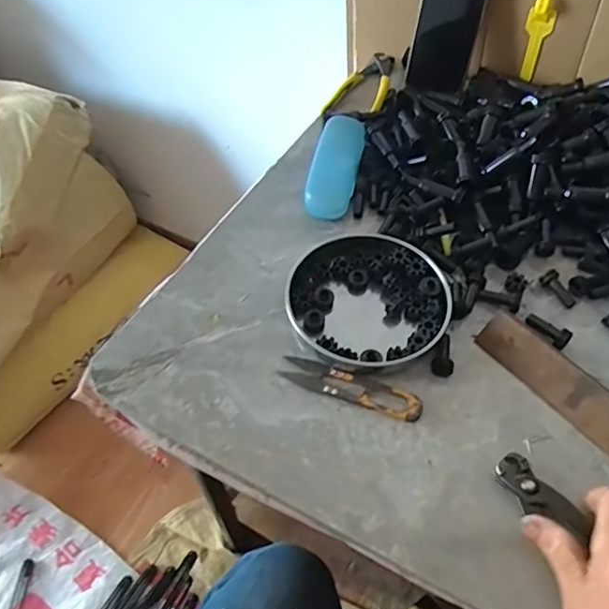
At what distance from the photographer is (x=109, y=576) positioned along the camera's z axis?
3.584 feet

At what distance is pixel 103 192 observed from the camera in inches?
48.73

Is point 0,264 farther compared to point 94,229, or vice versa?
point 94,229

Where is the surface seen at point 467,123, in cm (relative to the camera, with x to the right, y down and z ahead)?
(18.9, -21.1, 60.3)

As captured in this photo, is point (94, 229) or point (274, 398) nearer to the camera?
point (274, 398)

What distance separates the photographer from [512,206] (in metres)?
0.537

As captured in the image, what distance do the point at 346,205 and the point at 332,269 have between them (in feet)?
0.312

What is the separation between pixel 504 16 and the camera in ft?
2.194

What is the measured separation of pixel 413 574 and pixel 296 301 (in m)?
0.232

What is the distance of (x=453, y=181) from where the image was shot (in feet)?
1.794

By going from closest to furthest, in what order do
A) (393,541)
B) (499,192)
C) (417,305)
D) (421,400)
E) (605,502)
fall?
(605,502), (393,541), (421,400), (417,305), (499,192)

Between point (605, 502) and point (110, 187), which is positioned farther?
point (110, 187)

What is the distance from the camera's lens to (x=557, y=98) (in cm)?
60.0

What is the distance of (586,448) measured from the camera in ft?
1.327

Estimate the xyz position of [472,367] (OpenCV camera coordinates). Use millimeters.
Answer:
(144, 54, 449)

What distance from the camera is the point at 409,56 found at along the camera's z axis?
718 millimetres

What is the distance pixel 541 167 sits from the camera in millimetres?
542

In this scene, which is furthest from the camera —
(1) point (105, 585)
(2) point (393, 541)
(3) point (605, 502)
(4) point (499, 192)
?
(1) point (105, 585)

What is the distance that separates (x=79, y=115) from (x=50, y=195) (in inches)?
7.02

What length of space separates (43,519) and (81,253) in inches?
23.10

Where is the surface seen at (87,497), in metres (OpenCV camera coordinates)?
(-0.495, 0.442, 1.242)

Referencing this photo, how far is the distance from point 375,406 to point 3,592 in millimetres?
1072

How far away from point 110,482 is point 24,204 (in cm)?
64.3
